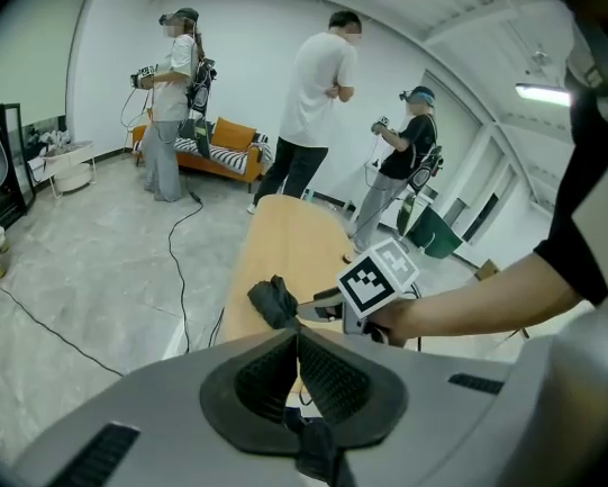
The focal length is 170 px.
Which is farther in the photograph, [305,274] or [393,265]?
[305,274]

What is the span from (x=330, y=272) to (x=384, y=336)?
0.419 meters

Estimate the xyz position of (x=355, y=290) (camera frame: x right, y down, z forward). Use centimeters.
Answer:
(6.4, 5.8, 20.0)

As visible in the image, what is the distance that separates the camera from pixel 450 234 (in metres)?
2.162

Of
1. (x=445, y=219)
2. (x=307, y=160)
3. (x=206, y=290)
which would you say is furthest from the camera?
(x=445, y=219)

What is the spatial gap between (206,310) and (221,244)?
1.698 ft

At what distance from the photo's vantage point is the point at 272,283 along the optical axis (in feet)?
1.348

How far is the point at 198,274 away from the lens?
878 millimetres

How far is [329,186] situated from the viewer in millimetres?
2470

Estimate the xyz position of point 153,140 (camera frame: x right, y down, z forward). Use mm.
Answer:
(-1134, -811, 917)

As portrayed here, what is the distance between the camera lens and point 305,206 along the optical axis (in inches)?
40.37

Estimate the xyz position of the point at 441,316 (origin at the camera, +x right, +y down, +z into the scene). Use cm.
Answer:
(16.5, 8.5, 16.3)

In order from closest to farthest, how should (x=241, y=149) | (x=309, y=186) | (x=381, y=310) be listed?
(x=381, y=310), (x=241, y=149), (x=309, y=186)

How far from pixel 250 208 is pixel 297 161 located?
739 mm

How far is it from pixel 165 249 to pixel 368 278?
1204mm

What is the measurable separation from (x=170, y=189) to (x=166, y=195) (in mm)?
60

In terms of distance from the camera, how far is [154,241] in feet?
2.994

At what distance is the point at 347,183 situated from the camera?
245.4 centimetres

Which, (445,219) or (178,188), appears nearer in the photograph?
(178,188)

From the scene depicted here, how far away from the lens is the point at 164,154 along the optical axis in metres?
1.006

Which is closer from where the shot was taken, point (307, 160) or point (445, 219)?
point (307, 160)

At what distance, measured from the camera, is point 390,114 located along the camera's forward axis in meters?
1.883

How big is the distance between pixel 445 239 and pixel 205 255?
310.0cm
